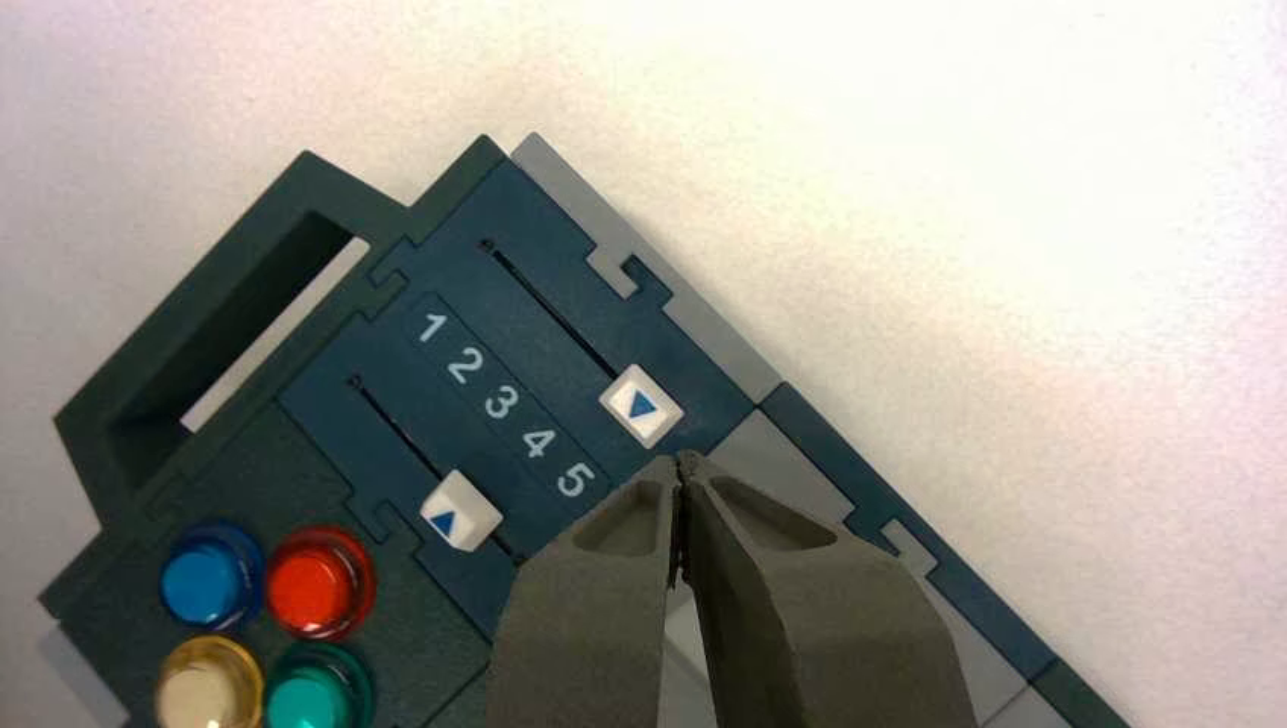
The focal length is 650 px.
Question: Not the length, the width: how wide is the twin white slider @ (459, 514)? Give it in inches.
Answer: 0.8

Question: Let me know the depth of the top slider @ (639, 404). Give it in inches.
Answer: 6.6

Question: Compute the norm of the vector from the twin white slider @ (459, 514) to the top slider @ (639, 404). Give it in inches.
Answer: 2.2

